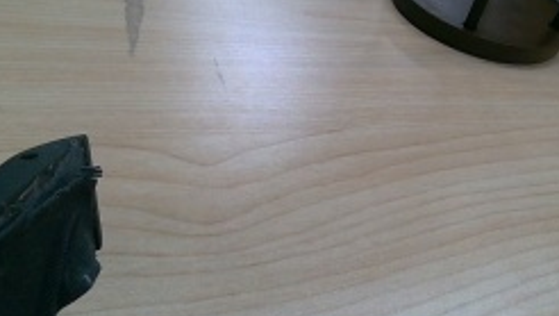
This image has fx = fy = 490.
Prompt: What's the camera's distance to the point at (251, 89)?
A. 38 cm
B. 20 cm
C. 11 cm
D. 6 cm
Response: B

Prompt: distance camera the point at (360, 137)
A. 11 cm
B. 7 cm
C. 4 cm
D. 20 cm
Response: D

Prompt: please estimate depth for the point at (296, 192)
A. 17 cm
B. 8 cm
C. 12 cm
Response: A

